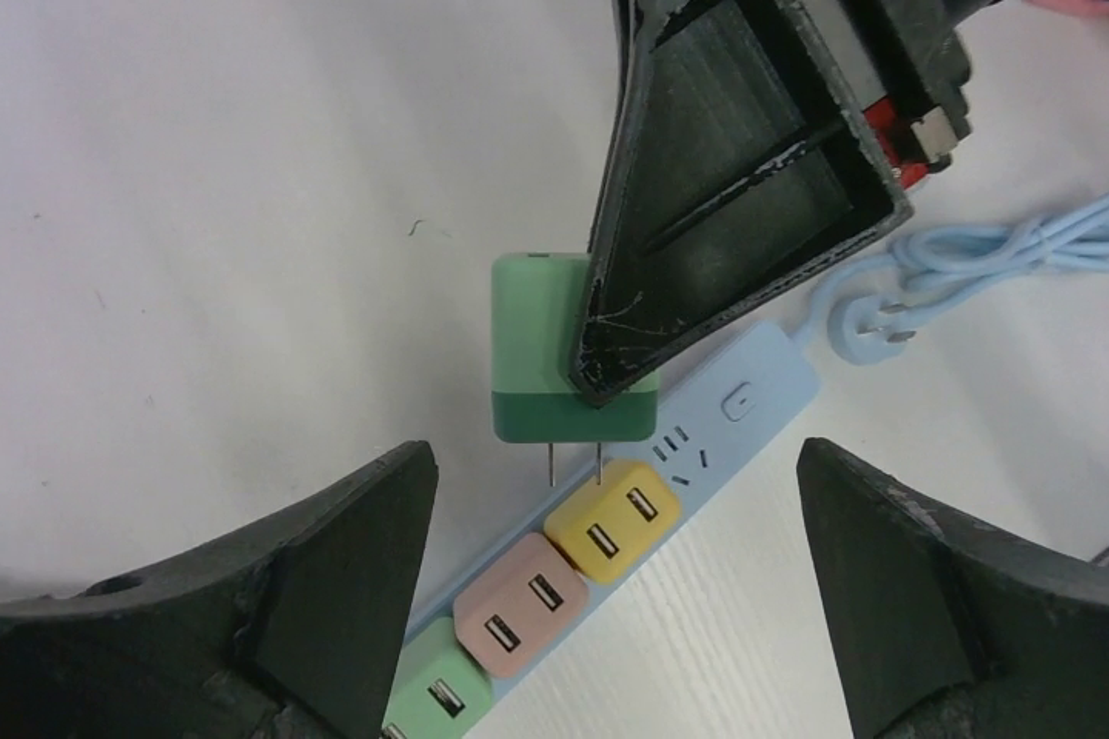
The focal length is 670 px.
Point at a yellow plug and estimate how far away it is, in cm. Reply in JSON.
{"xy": [607, 524], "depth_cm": 22.0}
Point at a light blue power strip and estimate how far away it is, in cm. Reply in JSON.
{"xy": [743, 393], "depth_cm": 28.8}
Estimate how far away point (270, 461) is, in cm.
26.2
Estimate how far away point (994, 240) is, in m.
0.36
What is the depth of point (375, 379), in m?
0.28
